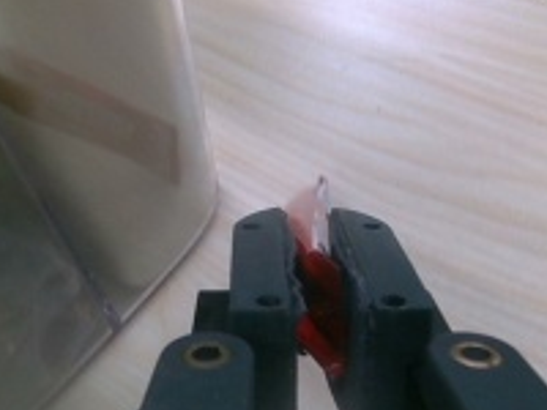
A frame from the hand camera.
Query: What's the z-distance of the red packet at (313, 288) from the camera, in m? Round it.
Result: 0.10 m
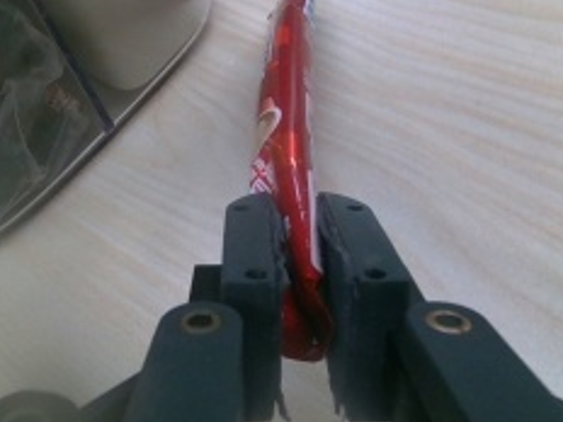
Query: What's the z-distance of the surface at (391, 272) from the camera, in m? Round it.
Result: 0.08 m
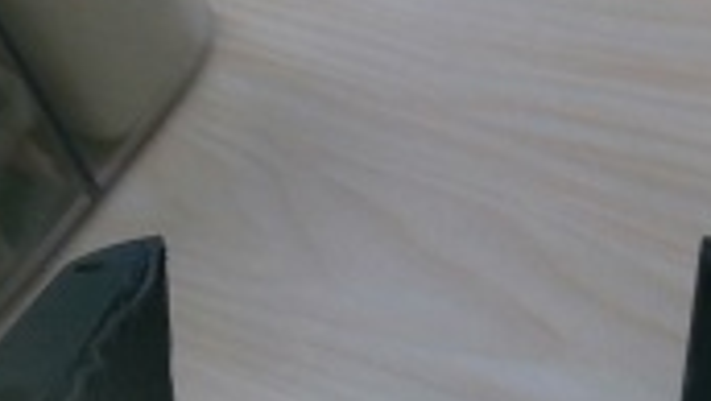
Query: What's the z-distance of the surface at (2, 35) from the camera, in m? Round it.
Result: 0.19 m
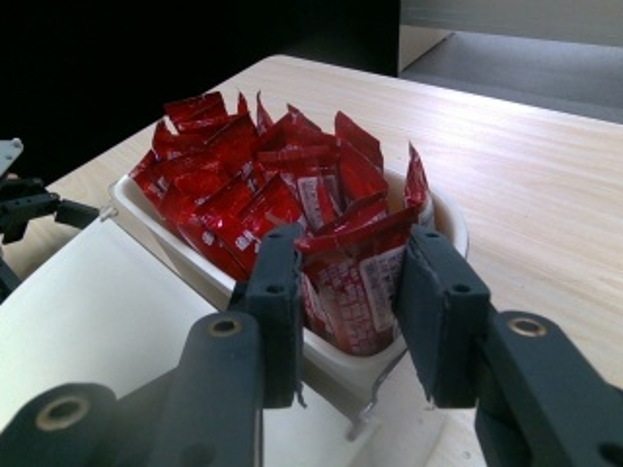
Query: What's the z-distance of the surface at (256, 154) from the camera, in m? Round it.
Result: 0.16 m
